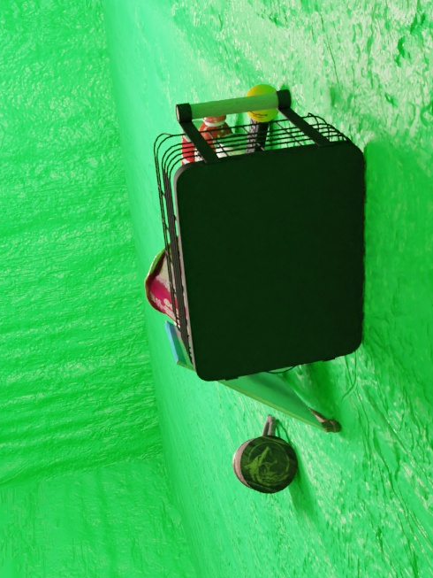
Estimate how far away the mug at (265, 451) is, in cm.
116.9
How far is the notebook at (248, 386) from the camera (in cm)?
97.8
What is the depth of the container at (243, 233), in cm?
75.6
